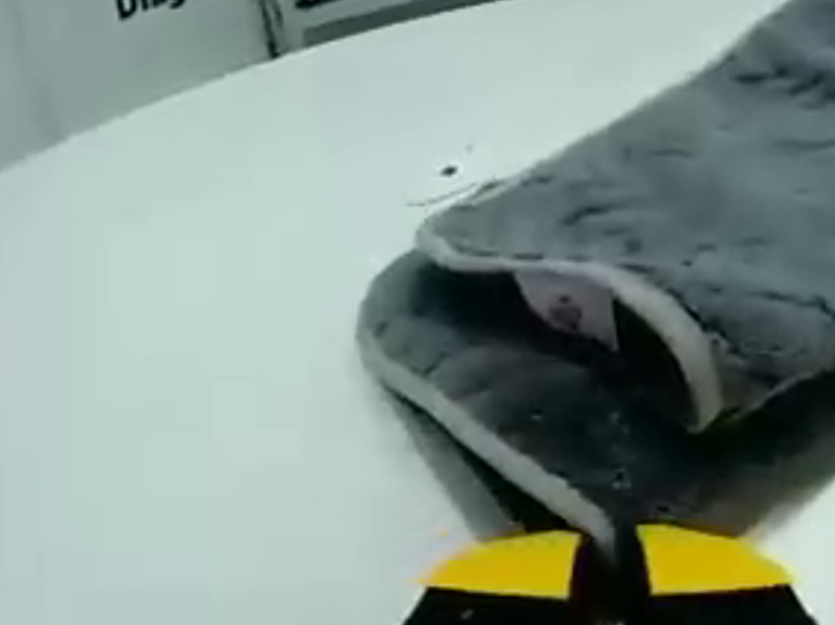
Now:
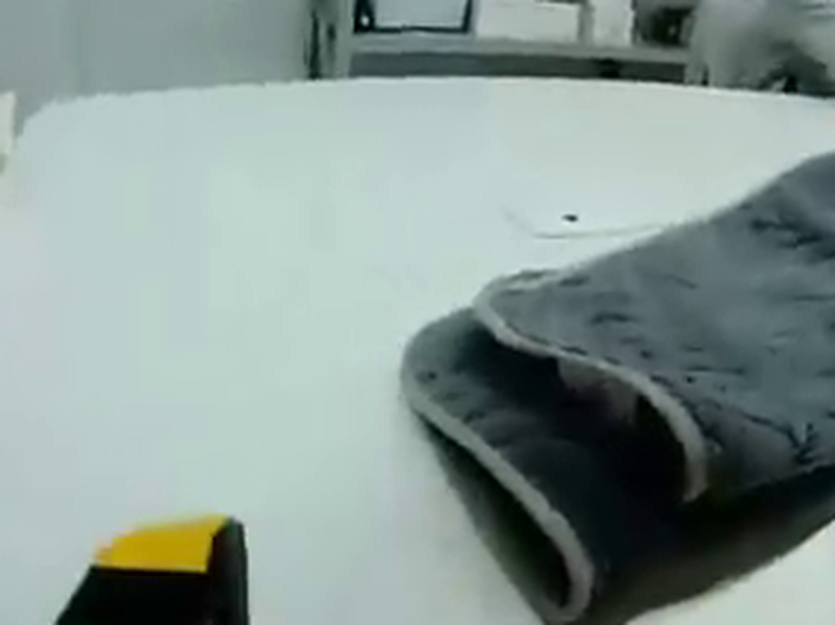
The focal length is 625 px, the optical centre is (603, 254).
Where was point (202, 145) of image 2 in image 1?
[91, 188]
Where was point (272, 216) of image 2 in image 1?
[122, 260]
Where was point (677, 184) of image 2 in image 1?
[607, 88]
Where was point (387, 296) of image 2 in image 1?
[199, 344]
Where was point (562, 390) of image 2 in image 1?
moved
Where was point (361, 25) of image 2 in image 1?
out of view
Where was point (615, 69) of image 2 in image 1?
out of view
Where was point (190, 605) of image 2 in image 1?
on the gripper
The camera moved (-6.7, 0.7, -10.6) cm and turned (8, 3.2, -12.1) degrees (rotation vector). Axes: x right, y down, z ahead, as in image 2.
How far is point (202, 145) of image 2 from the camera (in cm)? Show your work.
Match in image 1: (91, 188)
Lens distortion: too large to triangulate
Estimated depth ≈ 48.6 cm
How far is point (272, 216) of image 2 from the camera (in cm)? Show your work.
Match in image 1: (122, 260)
Lens distortion: too large to triangulate
Estimated depth ≈ 36.3 cm
